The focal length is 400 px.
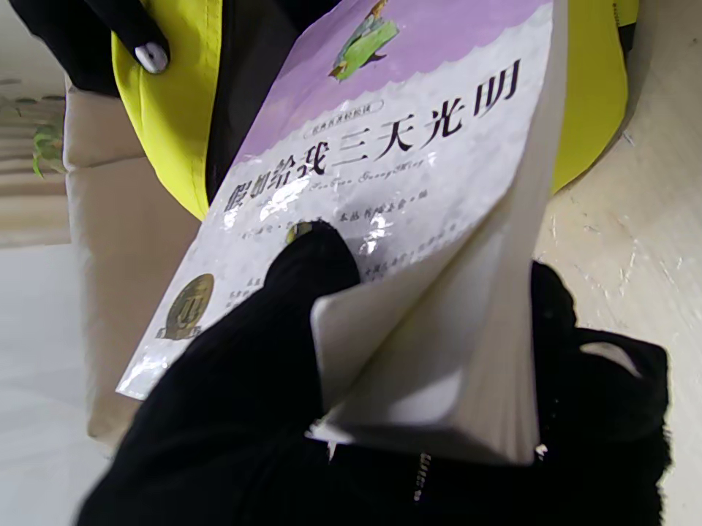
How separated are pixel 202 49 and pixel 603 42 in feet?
0.735

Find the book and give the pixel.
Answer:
[395, 145]

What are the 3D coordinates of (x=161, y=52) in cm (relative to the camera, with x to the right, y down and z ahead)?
(-11.2, -12.5, 24.7)

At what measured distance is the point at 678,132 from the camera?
0.183 metres

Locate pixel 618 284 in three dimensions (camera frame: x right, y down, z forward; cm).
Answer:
(16.0, 1.3, 22.8)

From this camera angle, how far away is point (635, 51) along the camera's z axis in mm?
196

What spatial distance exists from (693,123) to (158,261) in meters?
0.630

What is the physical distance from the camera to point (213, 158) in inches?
11.06

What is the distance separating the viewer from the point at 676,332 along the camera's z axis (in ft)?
0.655

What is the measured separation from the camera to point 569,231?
25.5 centimetres

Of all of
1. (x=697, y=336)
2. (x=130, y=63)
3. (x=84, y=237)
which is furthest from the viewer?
(x=84, y=237)

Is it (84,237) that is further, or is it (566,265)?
(84,237)

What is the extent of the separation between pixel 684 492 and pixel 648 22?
253 mm

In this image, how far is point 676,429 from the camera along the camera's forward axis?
0.681ft

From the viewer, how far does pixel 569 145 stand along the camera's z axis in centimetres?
20.6

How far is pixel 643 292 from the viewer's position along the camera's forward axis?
214 millimetres

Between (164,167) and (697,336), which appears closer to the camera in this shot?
(697,336)
